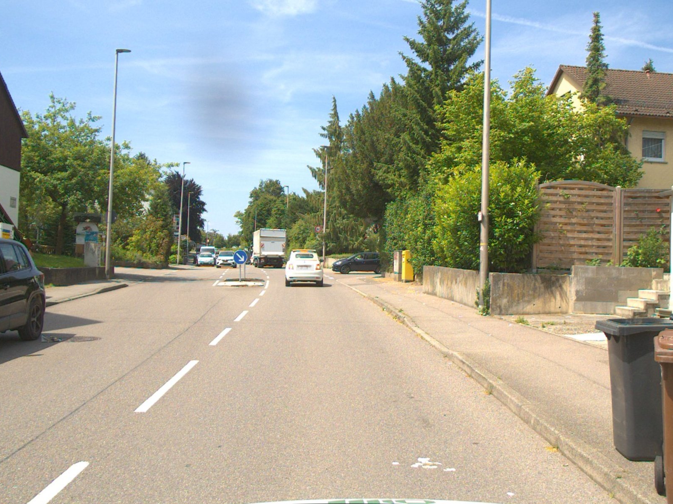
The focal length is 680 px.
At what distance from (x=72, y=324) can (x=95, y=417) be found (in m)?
8.24

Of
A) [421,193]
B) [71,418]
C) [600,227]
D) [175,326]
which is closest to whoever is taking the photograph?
[71,418]

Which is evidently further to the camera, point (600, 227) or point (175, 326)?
point (600, 227)

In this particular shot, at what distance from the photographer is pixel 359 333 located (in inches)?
487

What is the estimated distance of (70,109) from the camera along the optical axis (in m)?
35.9

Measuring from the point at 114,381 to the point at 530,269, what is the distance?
10621 mm

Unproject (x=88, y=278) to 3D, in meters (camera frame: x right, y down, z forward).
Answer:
(-10.07, 1.01, 27.67)

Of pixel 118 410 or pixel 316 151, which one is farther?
pixel 316 151

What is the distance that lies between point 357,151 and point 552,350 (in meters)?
25.2

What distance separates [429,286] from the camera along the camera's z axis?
72.4 feet

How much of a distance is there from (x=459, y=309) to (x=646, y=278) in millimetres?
4154

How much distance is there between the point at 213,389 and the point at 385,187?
25639 mm

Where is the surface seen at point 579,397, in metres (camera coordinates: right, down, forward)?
(2.31, 1.32, 6.43)

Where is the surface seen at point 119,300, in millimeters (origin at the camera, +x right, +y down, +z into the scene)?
(-6373, 1362, 20020)

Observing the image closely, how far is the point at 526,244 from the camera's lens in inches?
595

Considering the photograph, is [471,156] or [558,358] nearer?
[558,358]

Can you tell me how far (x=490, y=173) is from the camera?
16.5 m

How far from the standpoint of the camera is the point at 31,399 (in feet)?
22.6

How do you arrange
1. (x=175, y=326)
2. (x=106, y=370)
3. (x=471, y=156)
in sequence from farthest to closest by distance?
(x=471, y=156)
(x=175, y=326)
(x=106, y=370)

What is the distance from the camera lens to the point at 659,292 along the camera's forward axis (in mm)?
14118

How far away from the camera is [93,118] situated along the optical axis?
32786mm

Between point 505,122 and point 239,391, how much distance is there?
14104 mm

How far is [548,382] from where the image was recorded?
715cm
